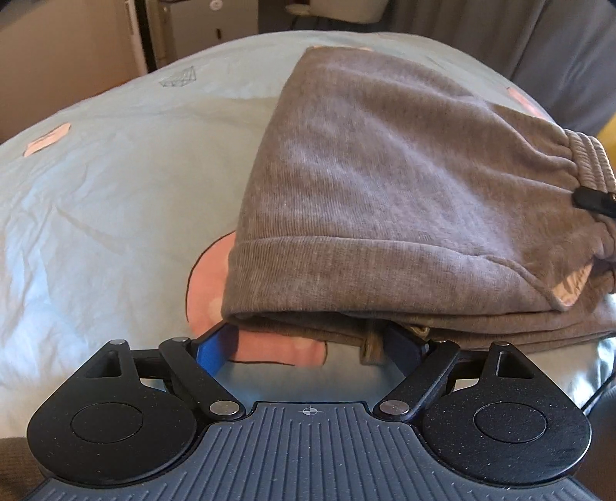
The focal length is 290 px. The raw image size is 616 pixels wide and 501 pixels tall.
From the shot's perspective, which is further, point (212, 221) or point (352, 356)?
point (212, 221)

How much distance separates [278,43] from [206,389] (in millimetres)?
491

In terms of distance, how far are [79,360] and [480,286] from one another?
228mm

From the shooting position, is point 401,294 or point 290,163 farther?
point 290,163

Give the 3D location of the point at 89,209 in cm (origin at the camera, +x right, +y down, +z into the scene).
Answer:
(-18.1, -4.2, 19.1)

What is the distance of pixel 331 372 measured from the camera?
0.151 m

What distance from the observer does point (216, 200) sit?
20.0 centimetres

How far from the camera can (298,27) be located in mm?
1215

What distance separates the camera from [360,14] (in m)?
1.036

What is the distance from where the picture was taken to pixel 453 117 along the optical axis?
174mm

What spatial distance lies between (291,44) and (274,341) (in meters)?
0.448

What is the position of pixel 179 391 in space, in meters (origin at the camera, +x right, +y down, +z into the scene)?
(-0.038, 0.040, 0.075)

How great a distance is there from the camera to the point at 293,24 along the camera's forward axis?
1.194 meters

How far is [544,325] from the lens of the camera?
0.130m

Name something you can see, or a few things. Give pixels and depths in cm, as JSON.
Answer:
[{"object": "grey sweatpants", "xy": [385, 185], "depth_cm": 14.6}, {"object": "drawstring", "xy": [370, 343], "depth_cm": 14.3}, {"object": "light blue bed sheet", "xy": [116, 193], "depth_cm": 20.0}]

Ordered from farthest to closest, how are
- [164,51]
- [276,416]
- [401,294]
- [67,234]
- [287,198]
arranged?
[164,51]
[67,234]
[287,198]
[401,294]
[276,416]

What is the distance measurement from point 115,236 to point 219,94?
193mm

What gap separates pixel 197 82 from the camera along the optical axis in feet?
0.955
